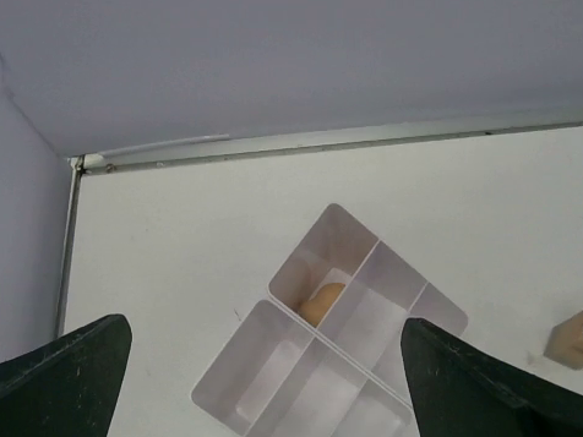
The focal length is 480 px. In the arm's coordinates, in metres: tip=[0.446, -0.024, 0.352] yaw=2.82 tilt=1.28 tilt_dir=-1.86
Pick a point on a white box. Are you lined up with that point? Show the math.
White box: pixel (325, 410)
Going straight down, the gripper lands at: (309, 424)
Error right in the picture: about 0.015 m
Error up in the picture: about 0.011 m
Picture right, in the arm's axes = (cos(yaw), sin(yaw)) = (cos(2.82), sin(2.82)) = (-0.949, 0.316)
Picture up, in the arm's axes = (-sin(yaw), cos(yaw)) = (-0.316, -0.949)
Move = error right * picture right + error up * picture up = 0.015 * (-0.949, 0.316) + 0.011 * (-0.316, -0.949) = (-0.018, -0.006) m
Target = tip + move = (0.446, -0.024) + (-0.018, -0.006) = (0.428, -0.030) m
Distance to move = sqrt((-0.018)^2 + (-0.006)^2) = 0.019 m
Lined up (within 0.02 m)? 0.019 < 0.02, so yes
